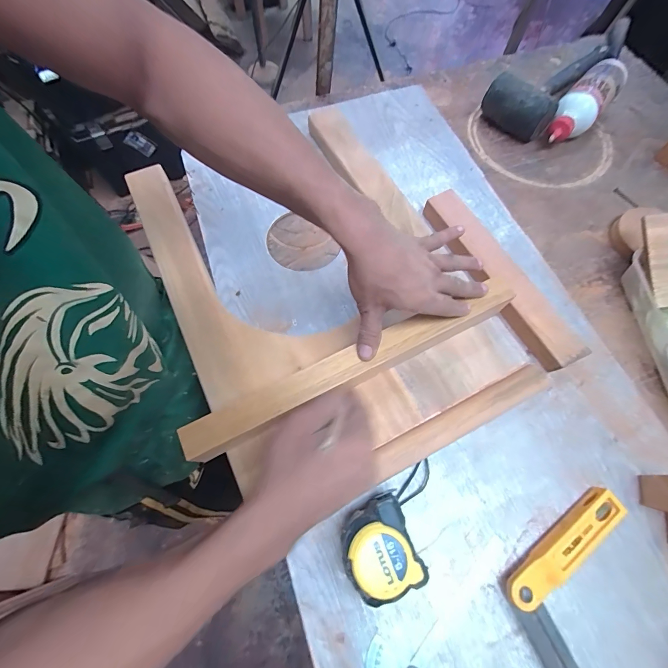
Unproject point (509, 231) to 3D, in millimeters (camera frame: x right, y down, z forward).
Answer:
(281, -164, 531)

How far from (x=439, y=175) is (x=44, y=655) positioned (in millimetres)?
696

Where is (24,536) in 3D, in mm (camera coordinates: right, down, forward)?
(-971, 635, 1042)

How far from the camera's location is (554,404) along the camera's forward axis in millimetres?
426

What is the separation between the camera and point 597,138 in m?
0.623

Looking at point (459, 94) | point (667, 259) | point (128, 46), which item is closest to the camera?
point (128, 46)

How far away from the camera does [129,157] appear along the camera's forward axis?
1579mm

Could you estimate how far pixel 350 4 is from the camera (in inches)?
79.36

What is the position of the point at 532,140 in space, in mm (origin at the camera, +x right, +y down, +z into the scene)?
(368, -360, 615)

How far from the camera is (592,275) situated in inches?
19.85

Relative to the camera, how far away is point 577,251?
519 millimetres

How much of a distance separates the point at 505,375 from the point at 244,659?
47.25 inches

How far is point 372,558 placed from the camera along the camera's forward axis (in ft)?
1.009

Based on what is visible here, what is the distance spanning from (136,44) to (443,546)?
0.531 m

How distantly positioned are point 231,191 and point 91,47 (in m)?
0.313

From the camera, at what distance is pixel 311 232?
21.02 inches

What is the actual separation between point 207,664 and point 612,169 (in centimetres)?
159.5

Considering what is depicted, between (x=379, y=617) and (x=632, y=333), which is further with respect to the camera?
(x=632, y=333)

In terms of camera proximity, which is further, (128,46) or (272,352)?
(272,352)

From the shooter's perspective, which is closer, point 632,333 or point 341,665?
point 341,665

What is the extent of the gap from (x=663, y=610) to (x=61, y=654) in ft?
1.776

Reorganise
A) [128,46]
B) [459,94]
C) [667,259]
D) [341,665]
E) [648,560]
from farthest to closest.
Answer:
1. [459,94]
2. [667,259]
3. [648,560]
4. [341,665]
5. [128,46]

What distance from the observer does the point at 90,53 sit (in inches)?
9.62
